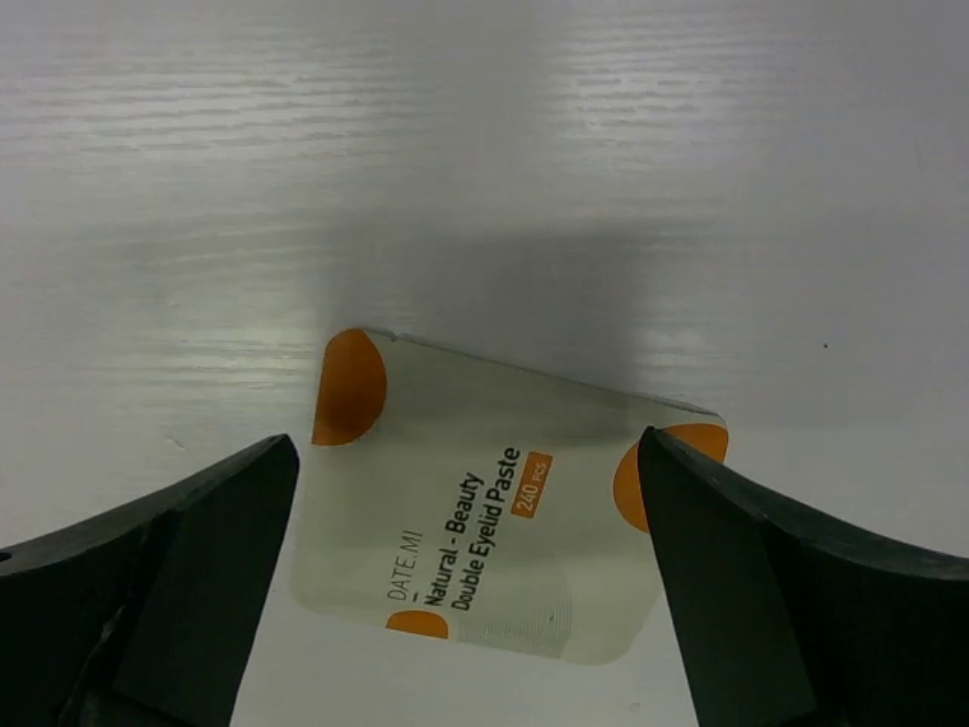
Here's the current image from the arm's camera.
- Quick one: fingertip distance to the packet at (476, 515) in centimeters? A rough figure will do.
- Approx. 4 cm
